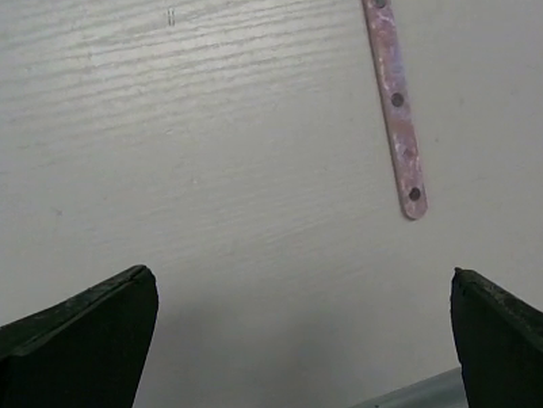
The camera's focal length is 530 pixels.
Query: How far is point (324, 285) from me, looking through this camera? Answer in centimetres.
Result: 25.5
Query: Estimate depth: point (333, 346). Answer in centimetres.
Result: 25.7
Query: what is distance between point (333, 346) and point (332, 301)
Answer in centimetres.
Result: 2.2
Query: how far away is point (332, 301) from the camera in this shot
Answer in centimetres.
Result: 25.6
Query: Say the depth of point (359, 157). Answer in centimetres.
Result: 25.4
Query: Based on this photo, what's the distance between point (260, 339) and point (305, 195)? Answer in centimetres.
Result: 7.1
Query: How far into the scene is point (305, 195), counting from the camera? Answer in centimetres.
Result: 25.2
